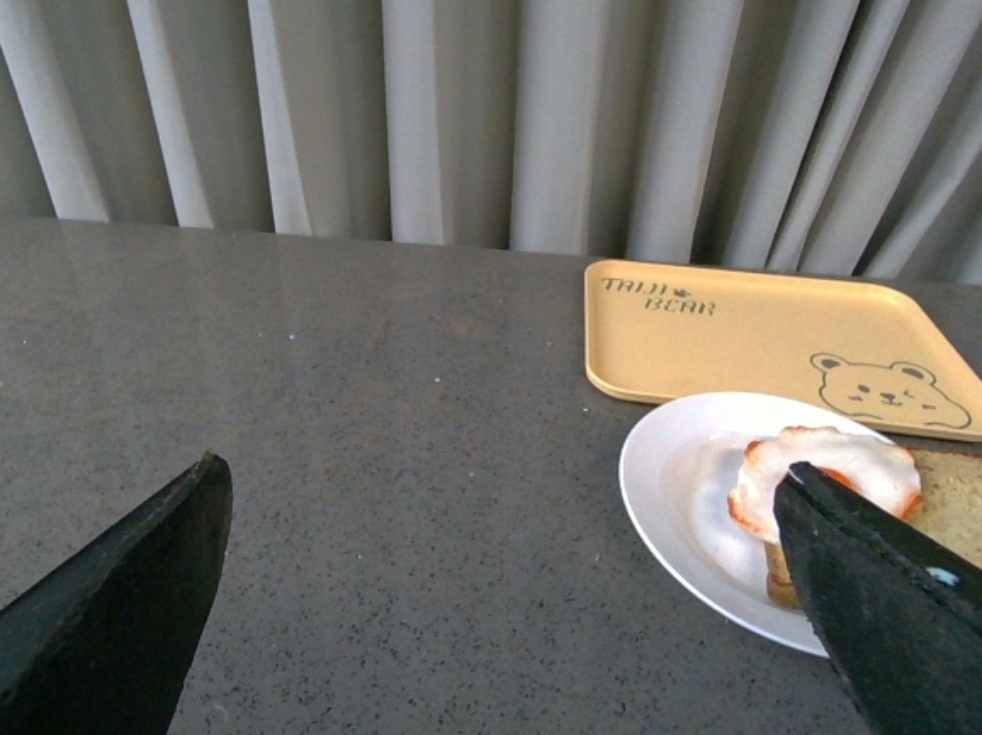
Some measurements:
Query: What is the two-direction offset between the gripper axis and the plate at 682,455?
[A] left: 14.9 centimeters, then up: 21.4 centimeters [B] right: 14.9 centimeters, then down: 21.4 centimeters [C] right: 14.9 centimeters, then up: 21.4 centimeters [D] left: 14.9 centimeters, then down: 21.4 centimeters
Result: B
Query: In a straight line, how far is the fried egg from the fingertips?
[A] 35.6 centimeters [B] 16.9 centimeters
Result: A
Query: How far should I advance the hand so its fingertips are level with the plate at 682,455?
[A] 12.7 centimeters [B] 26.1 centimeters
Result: B
